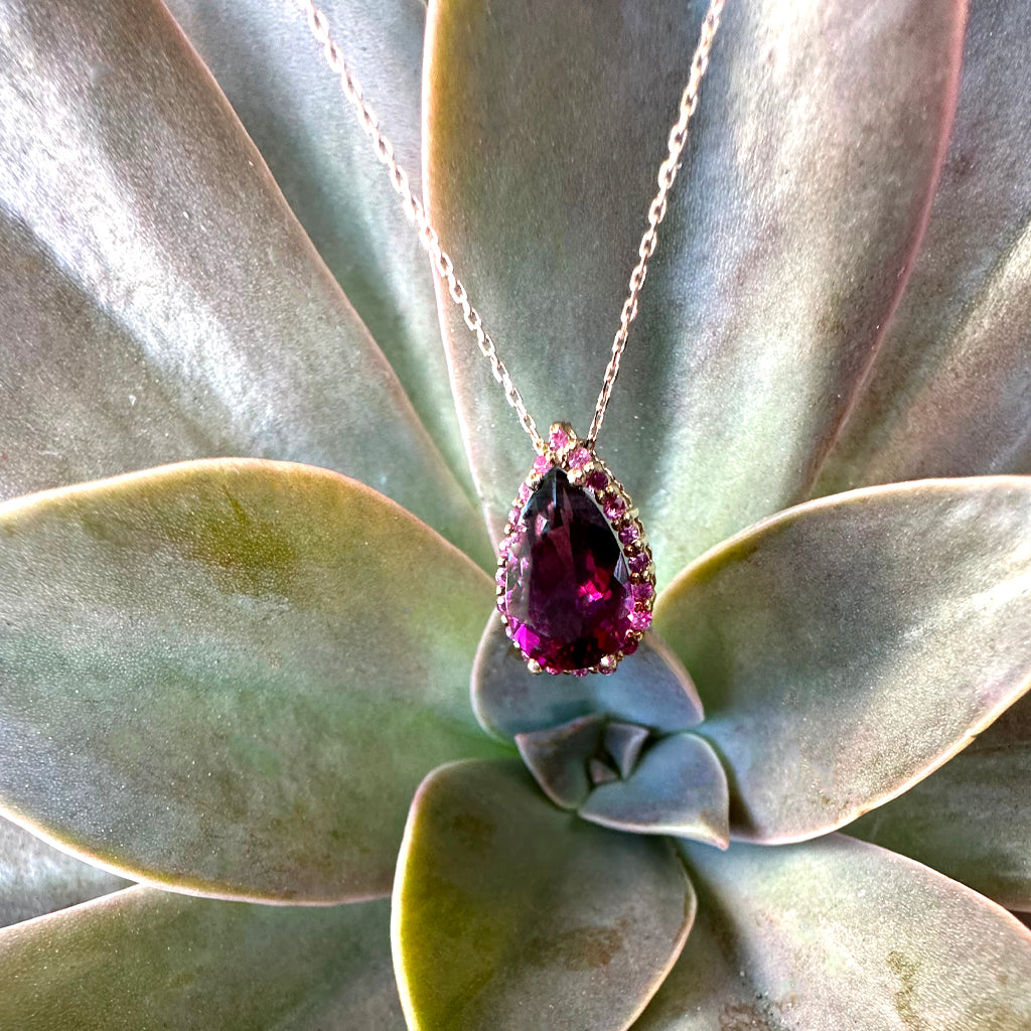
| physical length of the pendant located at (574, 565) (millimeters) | 17 |
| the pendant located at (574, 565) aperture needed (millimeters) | 10 |
